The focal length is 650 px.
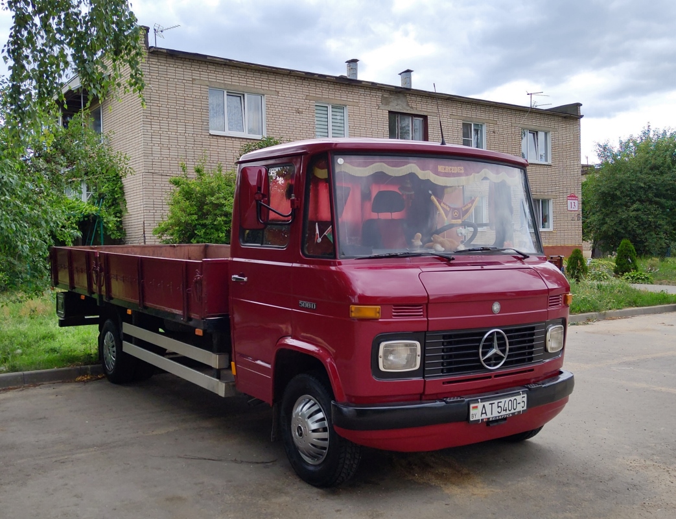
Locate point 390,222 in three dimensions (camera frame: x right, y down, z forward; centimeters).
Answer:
(36, -26, 451)

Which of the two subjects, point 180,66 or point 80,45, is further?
point 180,66

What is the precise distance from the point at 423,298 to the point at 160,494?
2.25m

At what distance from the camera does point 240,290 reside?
5238mm

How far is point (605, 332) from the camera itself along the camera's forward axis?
1186cm

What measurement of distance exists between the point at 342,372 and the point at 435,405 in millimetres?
621

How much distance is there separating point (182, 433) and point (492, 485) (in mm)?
2817

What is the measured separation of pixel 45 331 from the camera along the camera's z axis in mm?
9812

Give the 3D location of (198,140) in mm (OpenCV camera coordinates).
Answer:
(-3595, -3054, 16719)

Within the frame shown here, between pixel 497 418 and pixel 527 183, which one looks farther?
pixel 527 183

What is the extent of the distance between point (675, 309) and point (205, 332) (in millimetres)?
13128

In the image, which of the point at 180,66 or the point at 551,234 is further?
the point at 551,234

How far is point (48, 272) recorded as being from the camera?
376 inches

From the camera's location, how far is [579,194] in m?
25.2

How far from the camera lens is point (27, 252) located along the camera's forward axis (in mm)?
8570

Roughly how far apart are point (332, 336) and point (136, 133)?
13.5 metres

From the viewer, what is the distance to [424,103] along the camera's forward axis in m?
21.0

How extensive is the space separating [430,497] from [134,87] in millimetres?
5869

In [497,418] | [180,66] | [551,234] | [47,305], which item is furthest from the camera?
[551,234]

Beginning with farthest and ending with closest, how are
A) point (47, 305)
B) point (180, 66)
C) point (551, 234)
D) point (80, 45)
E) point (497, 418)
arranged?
point (551, 234) > point (180, 66) > point (47, 305) > point (80, 45) > point (497, 418)

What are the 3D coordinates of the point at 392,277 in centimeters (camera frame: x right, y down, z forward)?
(35, 11, 418)

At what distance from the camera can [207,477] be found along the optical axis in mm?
4762

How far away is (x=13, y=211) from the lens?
8438mm
